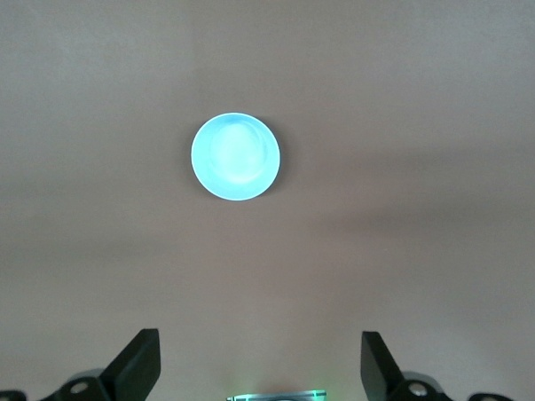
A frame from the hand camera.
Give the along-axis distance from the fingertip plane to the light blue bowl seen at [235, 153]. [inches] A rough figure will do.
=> About 14 in.
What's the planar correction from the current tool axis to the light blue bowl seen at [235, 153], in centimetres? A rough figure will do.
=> Left: 6 cm, up: 11 cm.
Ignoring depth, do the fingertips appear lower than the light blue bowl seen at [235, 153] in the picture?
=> Yes.
